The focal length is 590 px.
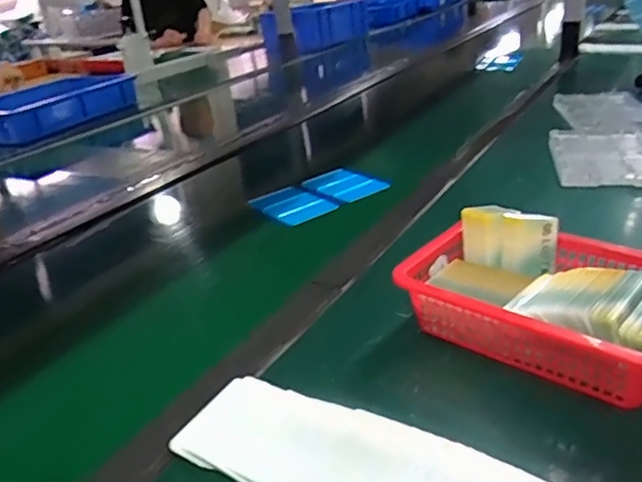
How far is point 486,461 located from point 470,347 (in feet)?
0.409

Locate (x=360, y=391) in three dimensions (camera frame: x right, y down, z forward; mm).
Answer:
(31, 117, 454)

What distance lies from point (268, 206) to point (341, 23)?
2.117 metres

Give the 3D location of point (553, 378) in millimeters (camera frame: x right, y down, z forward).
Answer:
(182, 107, 458)

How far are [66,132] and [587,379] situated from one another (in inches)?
57.53

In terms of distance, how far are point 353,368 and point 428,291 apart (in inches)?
3.49

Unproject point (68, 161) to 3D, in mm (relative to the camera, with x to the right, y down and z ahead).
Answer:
(-615, -194, 1426)

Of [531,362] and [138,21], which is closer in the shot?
[531,362]

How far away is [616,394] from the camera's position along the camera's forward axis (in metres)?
0.427

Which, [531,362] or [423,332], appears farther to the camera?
[423,332]

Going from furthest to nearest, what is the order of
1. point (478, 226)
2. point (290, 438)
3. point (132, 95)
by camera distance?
point (132, 95)
point (478, 226)
point (290, 438)

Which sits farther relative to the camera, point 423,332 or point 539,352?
point 423,332

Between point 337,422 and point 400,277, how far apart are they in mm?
133

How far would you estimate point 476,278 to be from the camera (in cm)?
54.0

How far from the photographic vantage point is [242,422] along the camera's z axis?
46.4 cm

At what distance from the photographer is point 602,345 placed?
1.302ft

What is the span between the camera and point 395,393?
0.456 m

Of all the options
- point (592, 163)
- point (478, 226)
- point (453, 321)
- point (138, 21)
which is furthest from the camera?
point (138, 21)

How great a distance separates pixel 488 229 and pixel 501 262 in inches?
1.41

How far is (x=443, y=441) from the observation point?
1.313 ft

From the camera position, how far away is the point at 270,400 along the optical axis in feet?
1.523

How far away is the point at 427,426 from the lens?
1.380ft

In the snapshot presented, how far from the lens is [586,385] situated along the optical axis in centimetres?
44.6
